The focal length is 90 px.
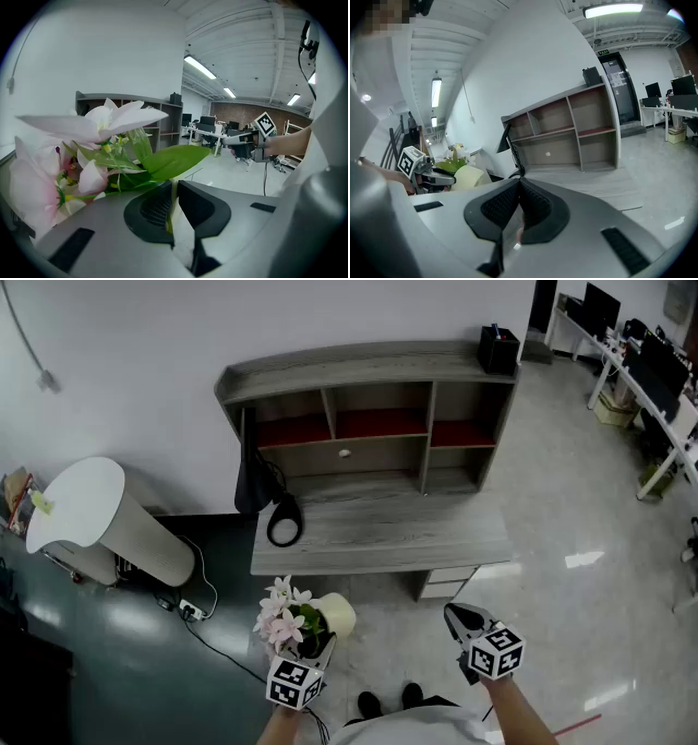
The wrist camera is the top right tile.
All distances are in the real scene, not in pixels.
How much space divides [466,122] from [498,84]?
1384mm

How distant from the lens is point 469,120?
1671 mm

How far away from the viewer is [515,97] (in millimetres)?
873

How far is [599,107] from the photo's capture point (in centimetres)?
49.0

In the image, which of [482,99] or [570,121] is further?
[482,99]

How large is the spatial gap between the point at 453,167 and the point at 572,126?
67.8 centimetres

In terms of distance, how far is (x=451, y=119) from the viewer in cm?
261.6

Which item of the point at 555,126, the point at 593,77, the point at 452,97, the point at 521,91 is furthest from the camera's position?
the point at 452,97

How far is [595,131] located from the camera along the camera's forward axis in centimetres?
48.3

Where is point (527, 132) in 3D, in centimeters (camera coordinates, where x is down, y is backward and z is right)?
(-6.5, -89.2, 3.3)

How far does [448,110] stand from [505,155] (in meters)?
3.207

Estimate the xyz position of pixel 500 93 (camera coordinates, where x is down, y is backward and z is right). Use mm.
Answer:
(-560, -985, -297)

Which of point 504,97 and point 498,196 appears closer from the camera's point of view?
point 498,196

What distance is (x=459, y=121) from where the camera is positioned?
2.067 m

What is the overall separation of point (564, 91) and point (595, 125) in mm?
357

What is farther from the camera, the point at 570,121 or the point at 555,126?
the point at 555,126

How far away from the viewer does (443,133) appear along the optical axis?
149.62 inches

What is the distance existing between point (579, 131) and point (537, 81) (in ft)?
1.845

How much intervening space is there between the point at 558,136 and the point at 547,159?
0.272 metres

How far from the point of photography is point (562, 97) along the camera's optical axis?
508mm

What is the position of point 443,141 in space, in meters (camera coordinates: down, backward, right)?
(0.197, -3.956, -4.710)

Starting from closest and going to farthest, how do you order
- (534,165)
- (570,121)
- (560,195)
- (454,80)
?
1. (560,195)
2. (570,121)
3. (534,165)
4. (454,80)

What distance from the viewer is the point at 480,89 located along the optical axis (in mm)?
1203
